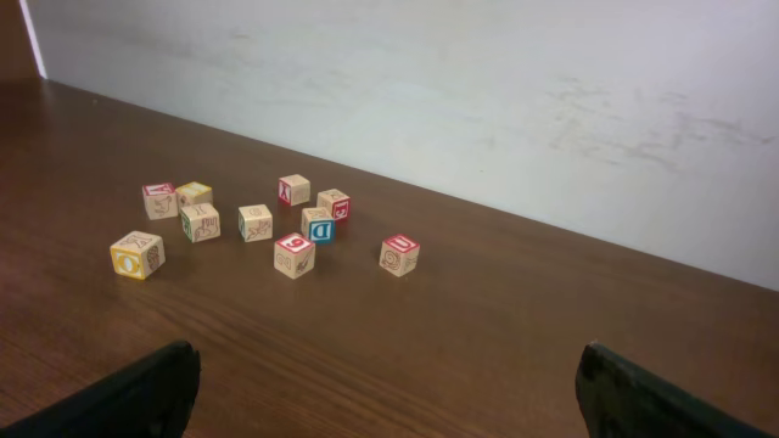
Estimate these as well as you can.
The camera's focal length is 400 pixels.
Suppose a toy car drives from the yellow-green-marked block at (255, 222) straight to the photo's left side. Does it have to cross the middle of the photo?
No.

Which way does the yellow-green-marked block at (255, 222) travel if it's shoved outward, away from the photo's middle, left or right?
Left.

